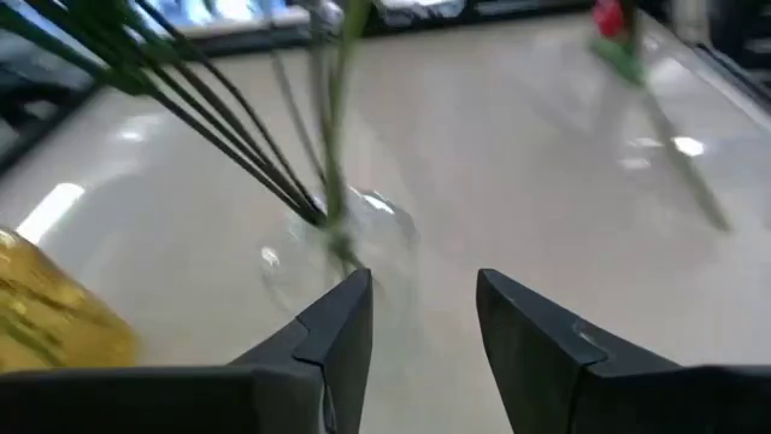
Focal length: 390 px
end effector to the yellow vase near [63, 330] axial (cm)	6.7
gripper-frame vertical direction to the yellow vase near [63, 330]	down
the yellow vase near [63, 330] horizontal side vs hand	left
